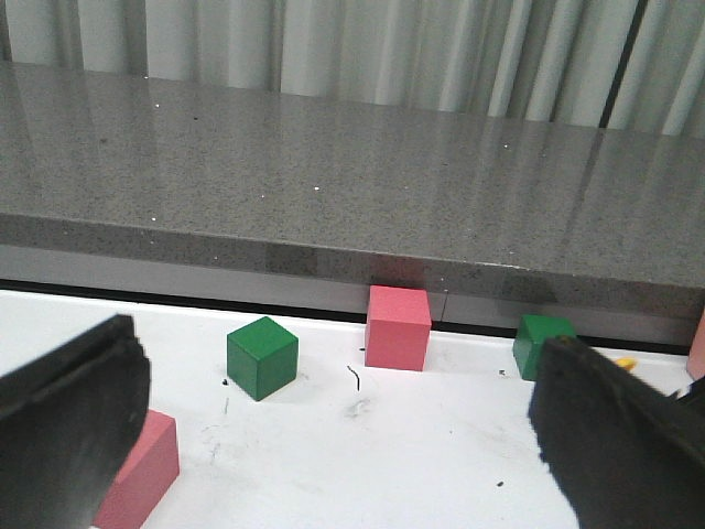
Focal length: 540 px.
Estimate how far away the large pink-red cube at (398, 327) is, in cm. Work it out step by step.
True size ≈ 8.1 cm
Endpoints: (394, 368), (402, 288)
Apparent size = sqrt((402 - 394)^2 + (368 - 288)^2) = 80 px
Distance from the camera = focal length * true size / apparent size = 540 * 8.1 / 80 = 54.7 cm
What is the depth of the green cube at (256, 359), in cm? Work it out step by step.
True size ≈ 7.3 cm
Endpoints: (229, 376), (295, 336)
Apparent size = sqrt((295 - 229)^2 + (376 - 336)^2) = 77 px
Distance from the camera = focal length * true size / apparent size = 540 * 7.3 / 77 = 51.2 cm
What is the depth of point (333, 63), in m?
1.123
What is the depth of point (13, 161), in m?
0.677
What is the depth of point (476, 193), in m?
0.737
